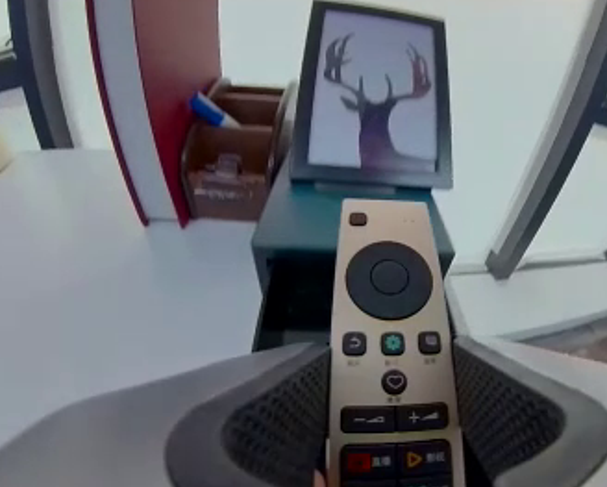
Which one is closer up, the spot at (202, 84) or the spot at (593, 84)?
Should be the spot at (202, 84).
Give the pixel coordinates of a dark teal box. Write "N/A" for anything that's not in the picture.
(287, 239)
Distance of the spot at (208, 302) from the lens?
24.9 cm from the camera.
